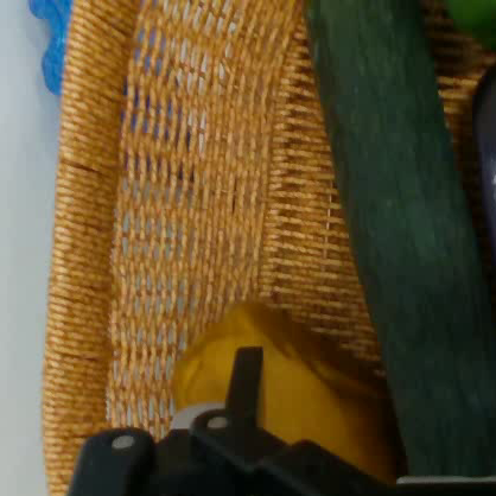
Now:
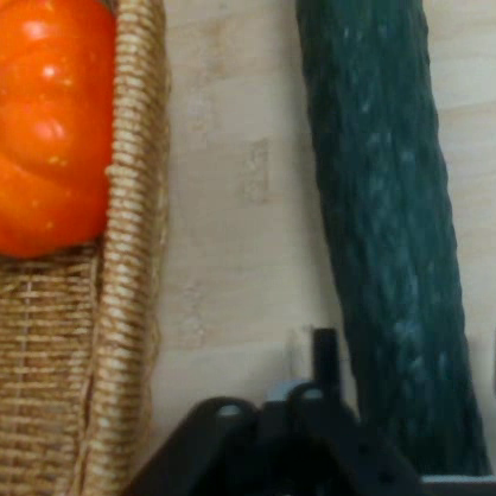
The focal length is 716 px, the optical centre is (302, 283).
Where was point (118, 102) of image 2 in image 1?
out of view
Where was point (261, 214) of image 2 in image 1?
out of view
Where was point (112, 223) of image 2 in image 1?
out of view
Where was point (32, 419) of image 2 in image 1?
out of view
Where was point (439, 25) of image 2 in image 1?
out of view
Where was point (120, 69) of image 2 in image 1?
out of view
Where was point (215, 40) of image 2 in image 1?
out of view
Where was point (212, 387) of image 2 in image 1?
out of view
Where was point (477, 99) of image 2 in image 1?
out of view
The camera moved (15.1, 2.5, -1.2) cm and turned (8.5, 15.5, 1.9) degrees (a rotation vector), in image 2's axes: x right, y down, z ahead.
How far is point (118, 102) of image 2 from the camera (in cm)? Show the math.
In image 1: out of view, so can't triangulate
Depth ≈ 18.5 cm
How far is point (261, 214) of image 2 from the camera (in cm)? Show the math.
In image 1: out of view, so can't triangulate
Depth ≈ 25.0 cm
